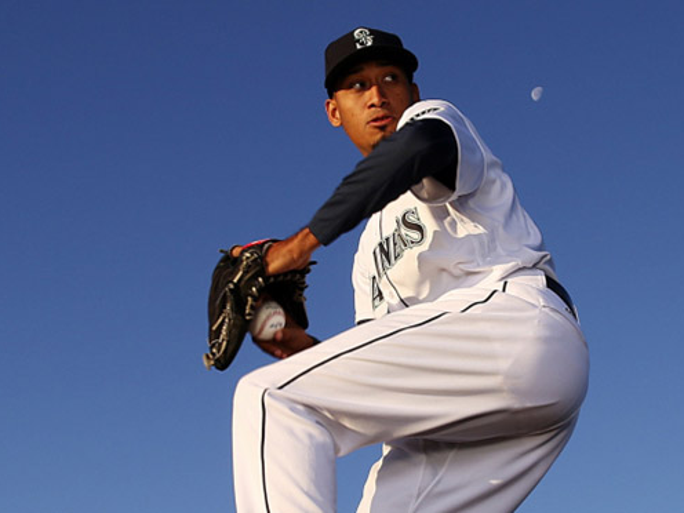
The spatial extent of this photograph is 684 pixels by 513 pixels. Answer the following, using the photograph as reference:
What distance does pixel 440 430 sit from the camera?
11.9 ft

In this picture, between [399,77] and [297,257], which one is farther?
[399,77]

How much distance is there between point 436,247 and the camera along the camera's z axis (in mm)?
3911

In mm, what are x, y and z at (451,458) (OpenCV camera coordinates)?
(290, 536, 3800)

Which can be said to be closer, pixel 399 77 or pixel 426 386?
pixel 426 386

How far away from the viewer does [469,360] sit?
3.54 meters

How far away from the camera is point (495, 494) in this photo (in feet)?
12.4

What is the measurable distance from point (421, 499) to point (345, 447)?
0.28m

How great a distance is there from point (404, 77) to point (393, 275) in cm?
67

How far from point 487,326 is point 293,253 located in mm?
534

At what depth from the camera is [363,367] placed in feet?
11.6

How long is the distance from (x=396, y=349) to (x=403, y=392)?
0.11 metres

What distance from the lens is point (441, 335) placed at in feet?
11.6

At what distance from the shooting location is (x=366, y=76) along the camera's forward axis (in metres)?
4.30

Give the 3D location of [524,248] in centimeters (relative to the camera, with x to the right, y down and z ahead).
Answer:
(50, -2, 391)

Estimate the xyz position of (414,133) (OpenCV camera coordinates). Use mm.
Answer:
(175, -300, 3494)

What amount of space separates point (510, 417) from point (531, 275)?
1.38ft

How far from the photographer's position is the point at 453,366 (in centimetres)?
354

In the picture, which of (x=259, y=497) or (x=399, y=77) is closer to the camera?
(x=259, y=497)

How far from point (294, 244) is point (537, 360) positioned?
68 centimetres

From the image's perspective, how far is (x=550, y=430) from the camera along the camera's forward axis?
3817mm
